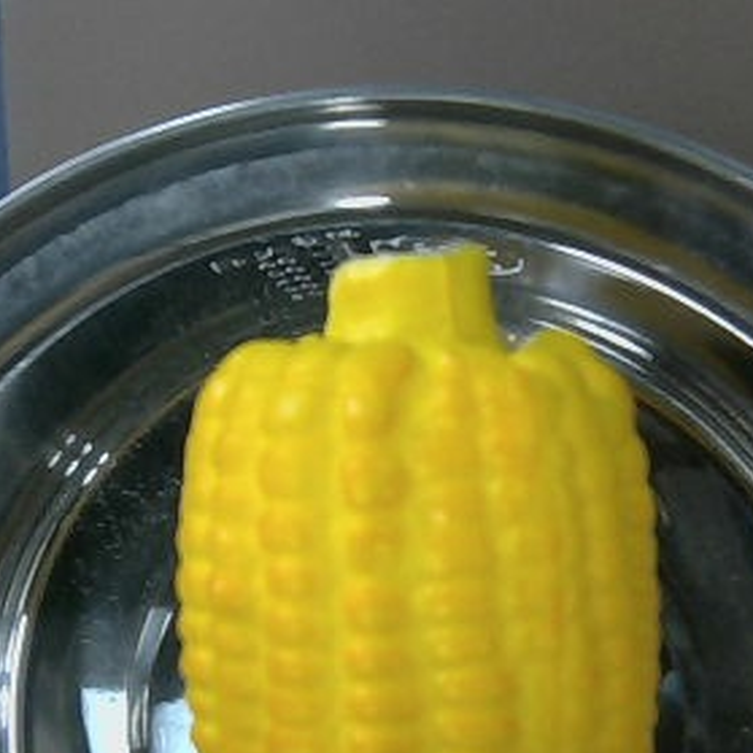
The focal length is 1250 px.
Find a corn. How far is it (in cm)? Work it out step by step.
Pixel: (416, 533)
Edge pixels: (190, 693), (654, 693)
Apparent size = 654 - 190 = 464 px
True size ~ 4.9 cm
Depth = focal length * true size / apparent size = 1250 * 4.9 / 464 = 13.2 cm
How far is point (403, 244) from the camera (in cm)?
21.2
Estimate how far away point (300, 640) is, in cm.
12.5
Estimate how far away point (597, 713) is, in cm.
12.7
